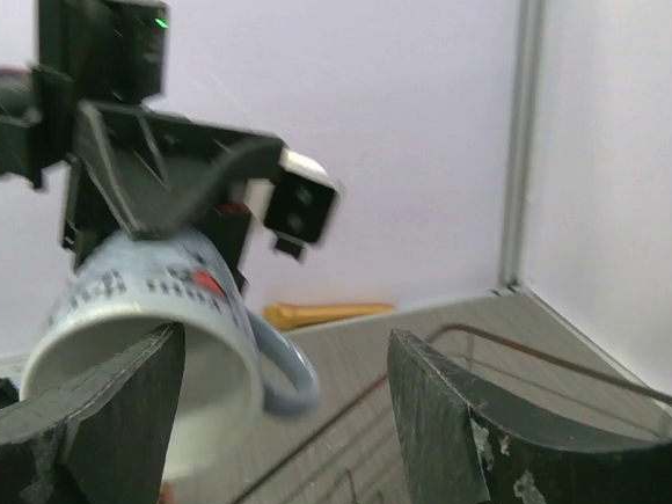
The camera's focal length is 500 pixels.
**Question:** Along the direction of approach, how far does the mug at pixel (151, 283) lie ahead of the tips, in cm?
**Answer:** 0.6 centimetres

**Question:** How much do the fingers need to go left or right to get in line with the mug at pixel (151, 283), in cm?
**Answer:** 3.7 centimetres to the left

